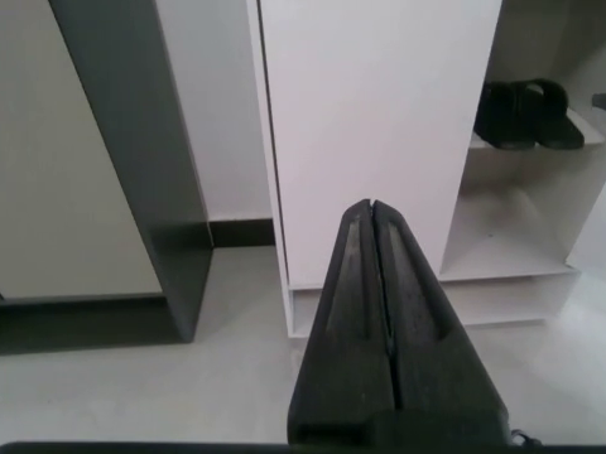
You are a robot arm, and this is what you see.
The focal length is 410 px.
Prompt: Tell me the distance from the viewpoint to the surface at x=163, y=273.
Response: 61.1 cm.

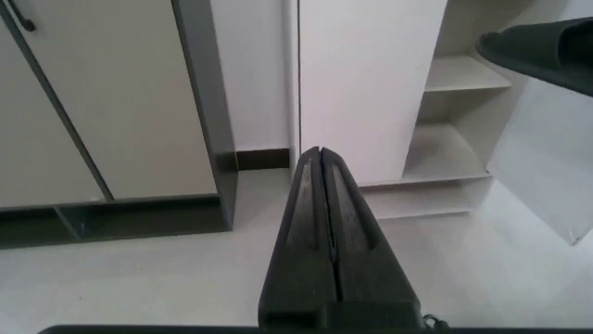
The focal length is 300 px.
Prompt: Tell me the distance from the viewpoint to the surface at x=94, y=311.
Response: 60.8 cm.

